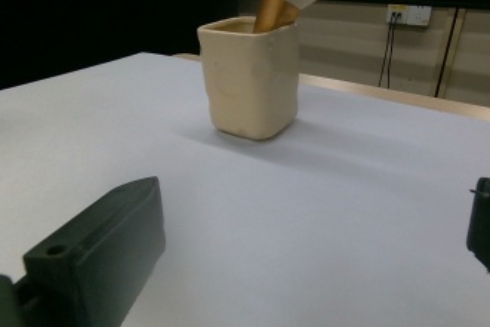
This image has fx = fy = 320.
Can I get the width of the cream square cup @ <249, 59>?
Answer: 96 millimeters wide.
